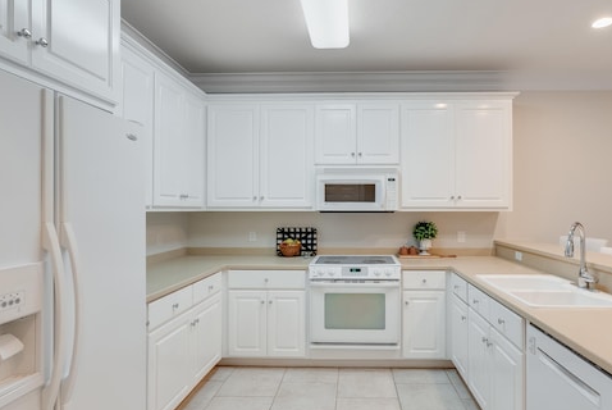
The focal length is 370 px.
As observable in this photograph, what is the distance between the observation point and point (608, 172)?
11.2ft

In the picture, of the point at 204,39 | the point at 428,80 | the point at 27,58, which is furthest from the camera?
the point at 428,80

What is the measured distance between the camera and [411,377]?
2903mm

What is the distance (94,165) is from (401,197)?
2522mm

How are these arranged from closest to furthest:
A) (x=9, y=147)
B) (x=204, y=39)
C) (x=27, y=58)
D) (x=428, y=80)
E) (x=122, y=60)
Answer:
(x=9, y=147) < (x=27, y=58) < (x=122, y=60) < (x=204, y=39) < (x=428, y=80)

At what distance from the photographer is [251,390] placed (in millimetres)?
2819

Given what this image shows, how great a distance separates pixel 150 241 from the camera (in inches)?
129

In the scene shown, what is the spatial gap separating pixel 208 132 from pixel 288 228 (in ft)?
3.87

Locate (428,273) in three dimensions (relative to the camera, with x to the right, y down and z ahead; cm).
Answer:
(103, 57, 300)

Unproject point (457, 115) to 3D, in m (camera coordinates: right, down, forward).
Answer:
(1.38, -0.80, 3.20)

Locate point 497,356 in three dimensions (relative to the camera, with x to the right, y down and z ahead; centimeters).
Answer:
(105, 83, 194)

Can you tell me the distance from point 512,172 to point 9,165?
11.9ft

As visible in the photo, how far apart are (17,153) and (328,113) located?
2573 millimetres

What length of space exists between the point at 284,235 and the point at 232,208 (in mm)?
600

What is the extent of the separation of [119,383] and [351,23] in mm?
2441

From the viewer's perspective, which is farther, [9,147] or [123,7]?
[123,7]

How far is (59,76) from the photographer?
1411mm

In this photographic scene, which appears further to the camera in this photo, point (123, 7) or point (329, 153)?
point (329, 153)

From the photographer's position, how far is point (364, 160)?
10.9ft

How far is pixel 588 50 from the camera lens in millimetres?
2823

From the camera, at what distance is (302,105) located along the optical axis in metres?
3.38

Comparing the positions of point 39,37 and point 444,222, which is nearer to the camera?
point 39,37

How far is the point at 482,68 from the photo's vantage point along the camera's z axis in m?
3.32
